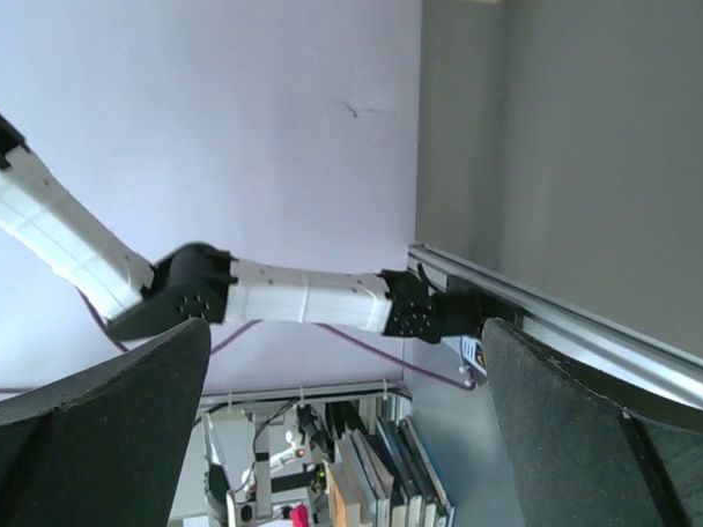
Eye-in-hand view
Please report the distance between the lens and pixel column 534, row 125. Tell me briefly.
Close to 49.7 cm.
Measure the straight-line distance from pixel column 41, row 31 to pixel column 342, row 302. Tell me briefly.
It comes to 65.7 cm.
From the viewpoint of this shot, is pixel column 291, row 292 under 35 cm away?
No
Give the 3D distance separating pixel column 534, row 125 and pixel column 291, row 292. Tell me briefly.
Somewhere around 33.1 cm.
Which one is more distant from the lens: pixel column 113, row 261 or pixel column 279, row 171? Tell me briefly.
Probably pixel column 279, row 171.
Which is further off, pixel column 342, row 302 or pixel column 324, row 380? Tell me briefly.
Pixel column 324, row 380 sits farther back.
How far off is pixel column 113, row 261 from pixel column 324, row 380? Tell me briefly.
Around 56.5 cm.
